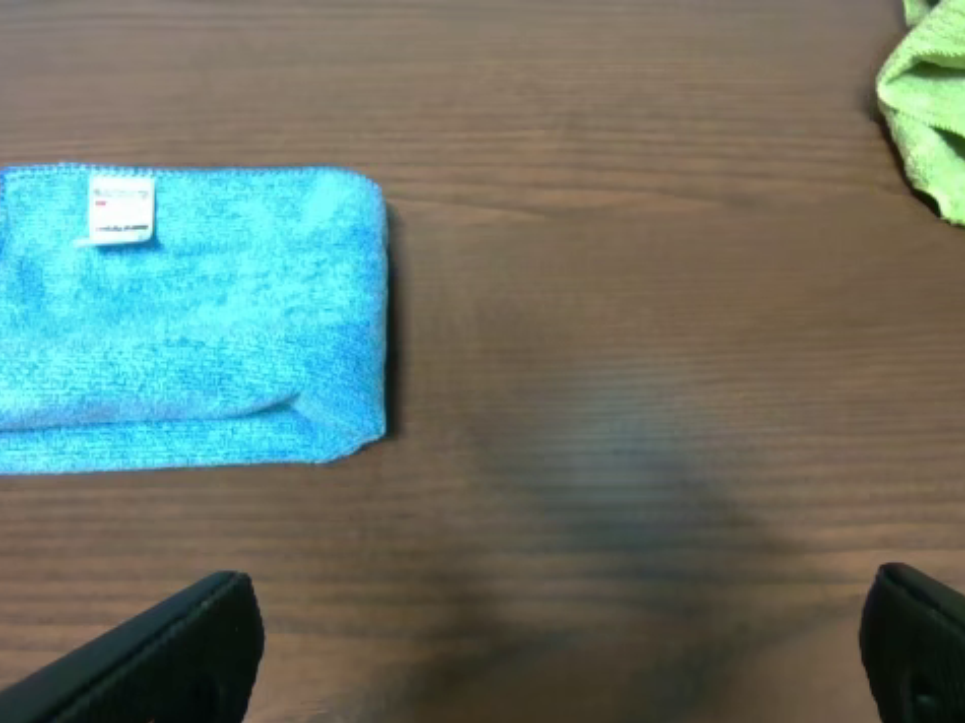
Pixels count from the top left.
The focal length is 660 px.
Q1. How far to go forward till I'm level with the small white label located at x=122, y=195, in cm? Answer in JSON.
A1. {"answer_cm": 18}

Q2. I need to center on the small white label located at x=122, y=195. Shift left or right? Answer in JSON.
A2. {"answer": "left"}

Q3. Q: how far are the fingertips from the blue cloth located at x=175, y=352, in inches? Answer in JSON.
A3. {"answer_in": 7}

